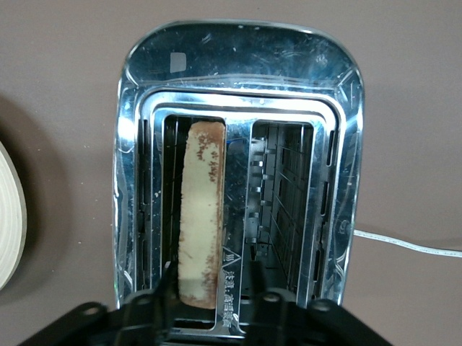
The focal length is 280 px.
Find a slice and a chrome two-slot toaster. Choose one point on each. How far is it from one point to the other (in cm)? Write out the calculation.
Slice: pixel (201, 226), depth ≈ 13.8 cm
Chrome two-slot toaster: pixel (281, 86), depth ≈ 15.8 cm
Difference across the image ≈ 8.7 cm
Depth difference = 15.8 − 13.8 = 2.0 cm
Straight-line distance = √(difference across the image² + depth difference²) = √(8.7² + 2.0²) = 8.9 cm
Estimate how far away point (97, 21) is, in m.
0.32
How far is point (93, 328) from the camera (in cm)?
10.3
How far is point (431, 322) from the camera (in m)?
0.38
